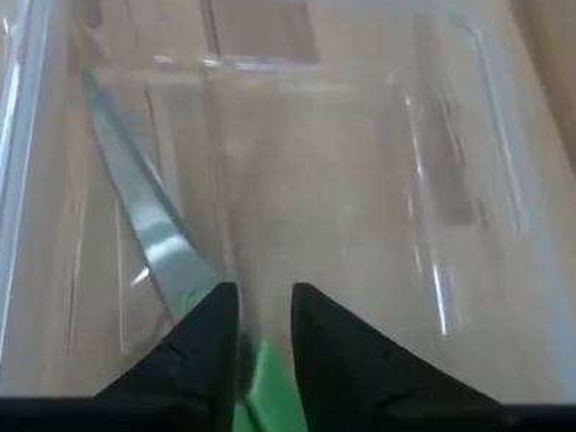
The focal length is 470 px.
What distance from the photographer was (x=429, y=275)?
168 mm

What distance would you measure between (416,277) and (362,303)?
0.023 meters

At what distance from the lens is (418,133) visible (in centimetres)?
18.8

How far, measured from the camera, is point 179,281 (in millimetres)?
142

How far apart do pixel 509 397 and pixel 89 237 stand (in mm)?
144

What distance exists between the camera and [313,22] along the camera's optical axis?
194mm

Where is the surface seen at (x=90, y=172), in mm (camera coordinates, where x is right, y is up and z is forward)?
(-64, 14, 145)

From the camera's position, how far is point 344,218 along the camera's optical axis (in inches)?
6.52

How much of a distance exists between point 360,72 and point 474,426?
0.549ft

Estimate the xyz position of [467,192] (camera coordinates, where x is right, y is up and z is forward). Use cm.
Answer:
(6.6, 0.8, 18.5)

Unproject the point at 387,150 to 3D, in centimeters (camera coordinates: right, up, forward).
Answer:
(3.6, 2.4, 18.1)

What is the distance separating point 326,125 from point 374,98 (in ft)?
0.083

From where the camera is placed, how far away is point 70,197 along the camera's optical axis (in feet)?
0.462

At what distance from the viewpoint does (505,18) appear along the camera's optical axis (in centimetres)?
22.6

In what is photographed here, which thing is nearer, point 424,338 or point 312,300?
point 312,300

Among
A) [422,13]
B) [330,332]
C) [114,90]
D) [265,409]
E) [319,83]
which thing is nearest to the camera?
[330,332]

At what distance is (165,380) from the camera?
0.061 metres

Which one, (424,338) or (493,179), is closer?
(424,338)

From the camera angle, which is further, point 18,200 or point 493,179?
point 493,179

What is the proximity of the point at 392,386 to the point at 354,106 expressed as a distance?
0.451ft

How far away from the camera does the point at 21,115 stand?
14.5 cm

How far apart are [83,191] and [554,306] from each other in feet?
0.547

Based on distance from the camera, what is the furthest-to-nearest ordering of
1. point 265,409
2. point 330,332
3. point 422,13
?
point 422,13, point 265,409, point 330,332
